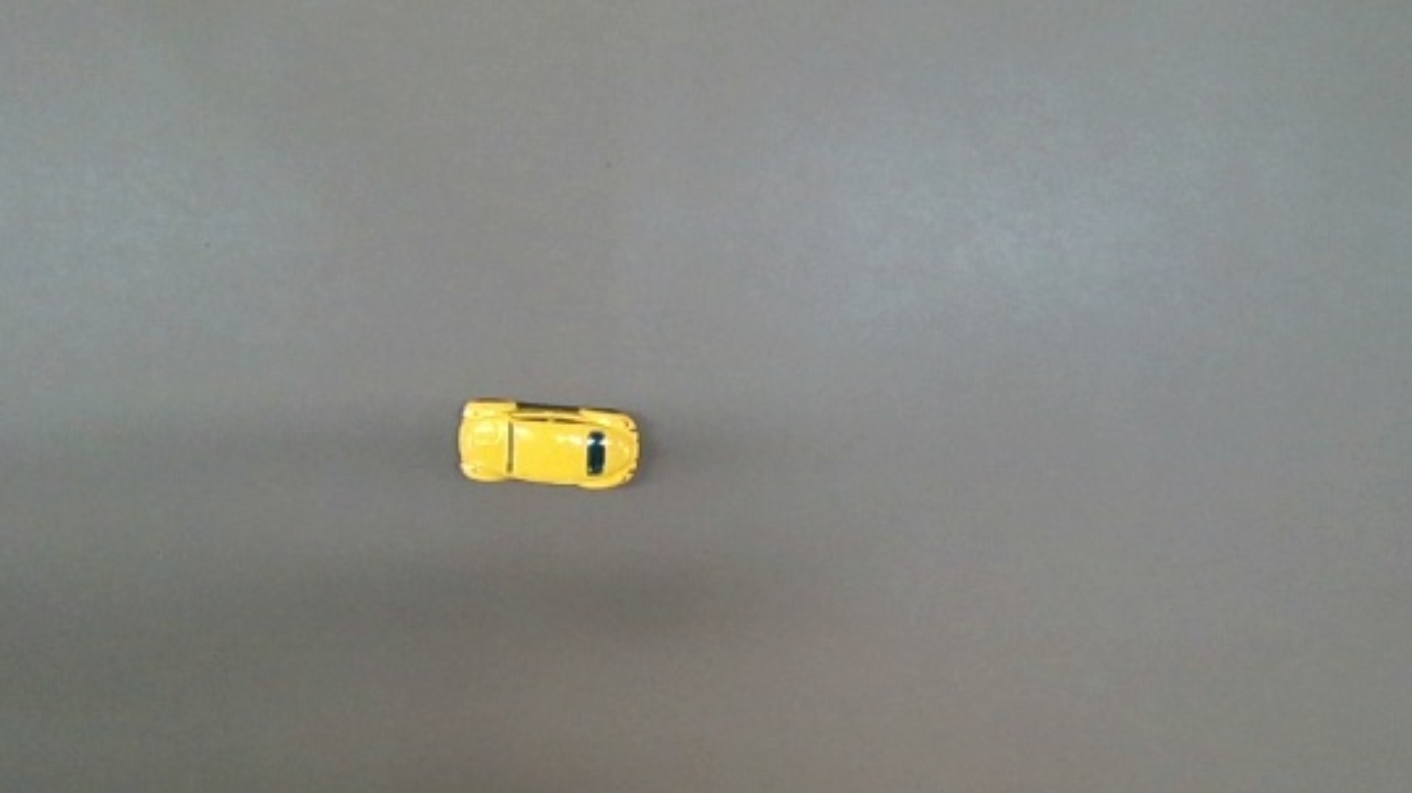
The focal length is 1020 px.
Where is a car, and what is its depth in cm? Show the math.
Pixel: (512, 440)
Edge pixels: (459, 438), (636, 450)
Apparent size = √((636 − 459)² + (450 − 438)²) = 177 px
Real size ≈ 10.3 cm
Distance = focal length × real size / apparent size = 1020 × 10.3 / 177 = 59.4 cm
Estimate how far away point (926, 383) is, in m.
0.597
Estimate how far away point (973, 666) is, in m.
0.614
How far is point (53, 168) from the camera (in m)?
0.603
